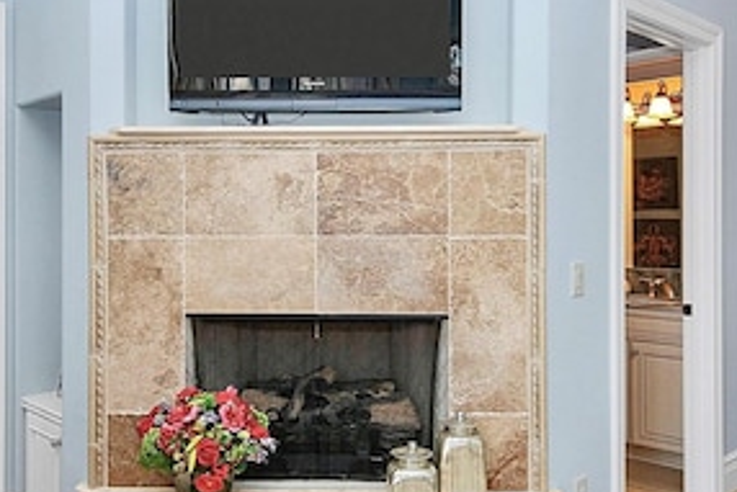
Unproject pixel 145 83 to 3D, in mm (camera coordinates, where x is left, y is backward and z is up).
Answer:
(757, -2942, 549)

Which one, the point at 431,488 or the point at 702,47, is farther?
the point at 702,47

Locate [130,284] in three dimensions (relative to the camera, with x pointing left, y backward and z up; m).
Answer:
(0.77, -2.78, -0.12)

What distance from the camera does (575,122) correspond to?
9.69ft

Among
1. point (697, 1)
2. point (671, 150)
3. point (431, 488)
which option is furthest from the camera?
point (671, 150)

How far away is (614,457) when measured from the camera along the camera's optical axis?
10.3ft

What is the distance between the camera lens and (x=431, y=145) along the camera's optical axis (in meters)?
2.76

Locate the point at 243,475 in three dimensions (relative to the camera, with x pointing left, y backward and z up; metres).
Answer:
(0.41, -2.83, -0.75)

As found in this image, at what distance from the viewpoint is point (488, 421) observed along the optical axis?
2778 mm

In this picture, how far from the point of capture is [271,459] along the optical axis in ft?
9.42

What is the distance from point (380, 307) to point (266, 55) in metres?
0.90

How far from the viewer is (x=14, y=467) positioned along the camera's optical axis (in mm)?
3344

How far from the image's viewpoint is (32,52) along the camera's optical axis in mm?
3172

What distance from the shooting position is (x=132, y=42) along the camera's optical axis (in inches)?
115

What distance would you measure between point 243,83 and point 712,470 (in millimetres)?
2604

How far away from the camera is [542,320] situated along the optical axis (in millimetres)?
2791

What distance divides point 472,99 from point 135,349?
1.39 metres

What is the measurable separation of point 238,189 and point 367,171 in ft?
1.36

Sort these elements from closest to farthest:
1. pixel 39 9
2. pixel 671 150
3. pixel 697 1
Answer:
pixel 39 9, pixel 697 1, pixel 671 150

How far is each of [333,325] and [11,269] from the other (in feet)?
4.33

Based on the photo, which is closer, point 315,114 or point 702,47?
point 315,114

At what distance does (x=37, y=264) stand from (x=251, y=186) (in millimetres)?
1118

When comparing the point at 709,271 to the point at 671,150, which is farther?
the point at 671,150
